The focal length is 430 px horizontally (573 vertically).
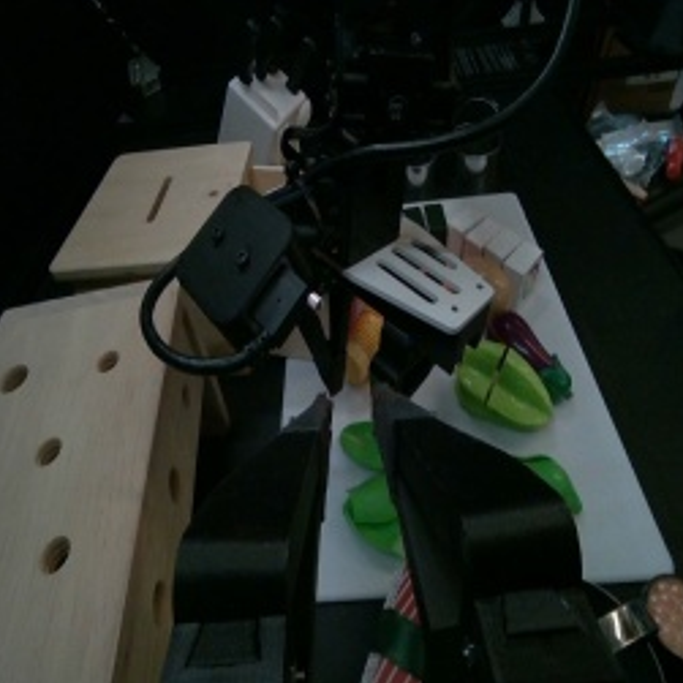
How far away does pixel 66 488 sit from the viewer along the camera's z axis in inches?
8.22

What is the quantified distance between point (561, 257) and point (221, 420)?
0.365 meters

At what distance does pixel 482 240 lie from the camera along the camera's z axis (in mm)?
406

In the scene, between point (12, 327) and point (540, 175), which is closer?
point (12, 327)

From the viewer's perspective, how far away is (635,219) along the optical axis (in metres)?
0.473

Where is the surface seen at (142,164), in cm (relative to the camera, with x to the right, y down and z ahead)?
(-20.2, -13.5, 43.3)

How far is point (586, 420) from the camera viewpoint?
1.097 ft

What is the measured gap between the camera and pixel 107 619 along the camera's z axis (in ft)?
0.565

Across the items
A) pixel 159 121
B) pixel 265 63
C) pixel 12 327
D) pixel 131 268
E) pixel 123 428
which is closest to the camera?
pixel 123 428

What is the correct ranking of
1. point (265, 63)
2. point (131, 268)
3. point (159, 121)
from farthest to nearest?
point (159, 121) → point (265, 63) → point (131, 268)

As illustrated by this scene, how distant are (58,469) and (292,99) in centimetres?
38.4

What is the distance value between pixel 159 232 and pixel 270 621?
34.1 centimetres

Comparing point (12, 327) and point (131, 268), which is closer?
point (12, 327)

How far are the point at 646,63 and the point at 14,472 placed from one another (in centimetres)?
86.9

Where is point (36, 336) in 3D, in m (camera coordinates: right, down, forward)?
(-0.196, -0.003, 0.274)

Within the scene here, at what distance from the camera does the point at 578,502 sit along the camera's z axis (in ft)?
0.928

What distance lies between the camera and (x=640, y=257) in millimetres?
438

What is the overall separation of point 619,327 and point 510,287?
0.352ft

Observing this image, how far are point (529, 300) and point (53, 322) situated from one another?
0.395 meters

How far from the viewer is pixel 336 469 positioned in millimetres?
335

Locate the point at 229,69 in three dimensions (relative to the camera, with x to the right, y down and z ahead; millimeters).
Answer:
(-218, -400, 832)

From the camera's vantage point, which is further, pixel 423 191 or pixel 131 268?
pixel 423 191

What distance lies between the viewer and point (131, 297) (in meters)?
0.285
